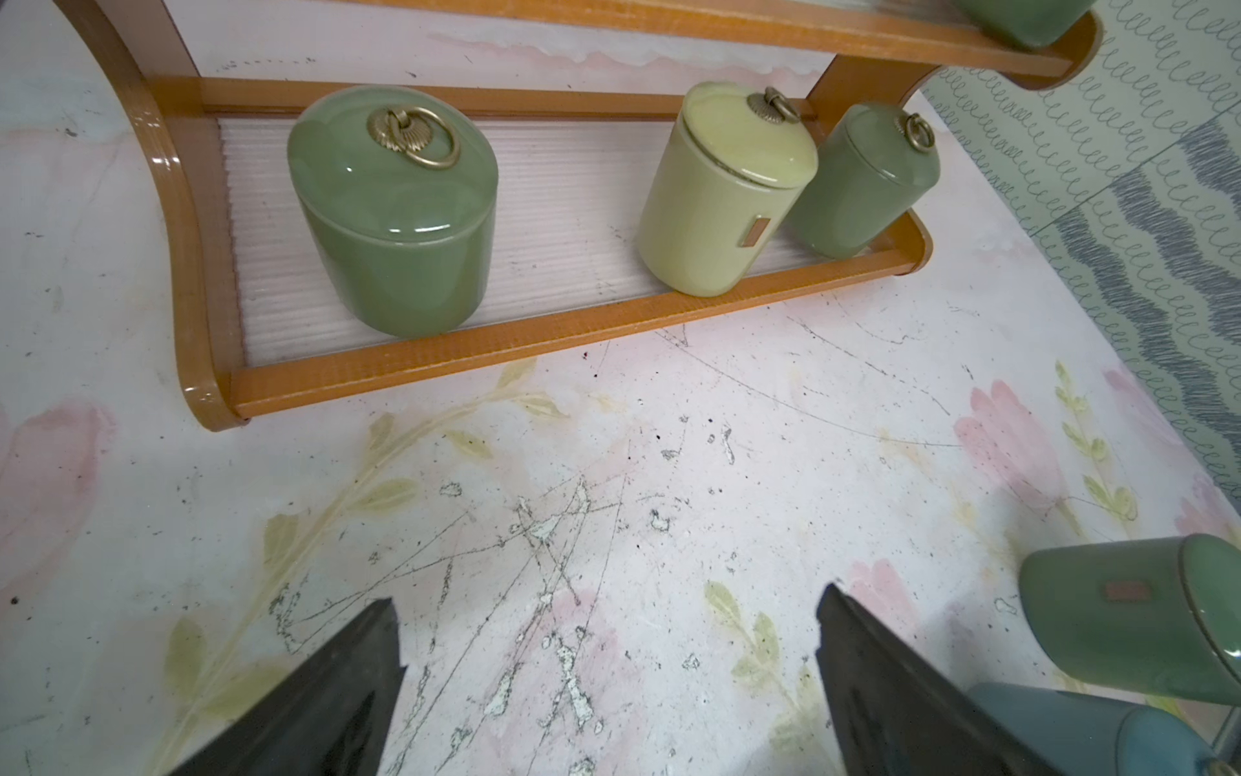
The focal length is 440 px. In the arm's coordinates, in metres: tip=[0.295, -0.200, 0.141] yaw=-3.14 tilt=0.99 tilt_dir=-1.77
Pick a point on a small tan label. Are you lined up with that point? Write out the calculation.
Small tan label: at (760, 222)
Where the gripper would land, going straight down: (533, 625)
Gap right in the image ≈ 0.093 m
Gap up in the image ≈ 0.177 m
Image right, in the arm's axes = (cos(yaw), sin(yaw)) = (cos(-3.14), sin(-3.14)) = (-1.000, -0.002)
Image up, in the arm's axes = (-sin(yaw), cos(yaw)) = (0.002, -1.000)
Move = gap right · image right + gap up · image up = 0.093 · (-1.000, -0.002) + 0.177 · (0.002, -1.000) = (-0.093, -0.177) m
Target = tip + move = (0.295, -0.200) + (-0.093, -0.177) = (0.202, -0.377) m
Length of the move = √((-0.093)² + (-0.177)²) = 0.200 m
Lined up (within 0.02 m)? 0.200 ≥ 0.02, so no
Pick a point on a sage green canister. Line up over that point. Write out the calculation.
Sage green canister: at (394, 171)
Where the gripper would land, going straight down: (533, 625)
Gap right in the image ≈ -0.075 m
Gap up in the image ≈ 0.133 m
Image right, in the arm's axes = (cos(yaw), sin(yaw)) = (cos(-3.14), sin(-3.14)) = (-1.000, -0.002)
Image up, in the arm's axes = (-sin(yaw), cos(yaw)) = (0.002, -1.000)
Move = gap right · image right + gap up · image up = -0.075 · (-1.000, -0.002) + 0.133 · (0.002, -1.000) = (0.075, -0.133) m
Target = tip + move = (0.295, -0.200) + (0.075, -0.133) = (0.370, -0.333) m
Length of the move = √(0.075² + (-0.133)²) = 0.153 m
Lined up before the move (within 0.02 m)? 0.153 ≥ 0.02, so no
